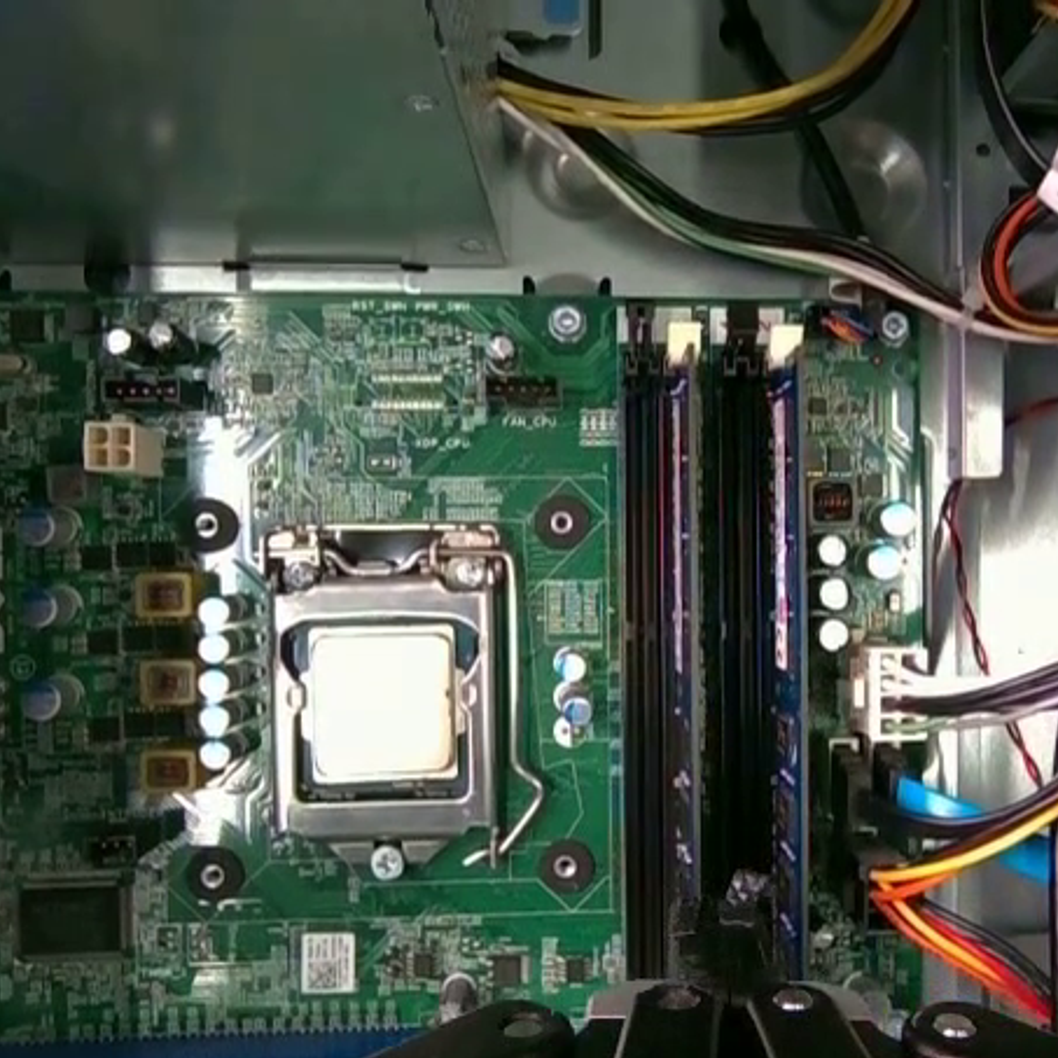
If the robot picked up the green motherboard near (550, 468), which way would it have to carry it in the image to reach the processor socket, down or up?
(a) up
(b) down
(b) down
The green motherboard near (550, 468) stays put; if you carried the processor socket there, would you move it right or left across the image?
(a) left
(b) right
(b) right
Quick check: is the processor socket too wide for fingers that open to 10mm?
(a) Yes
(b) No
(a) Yes
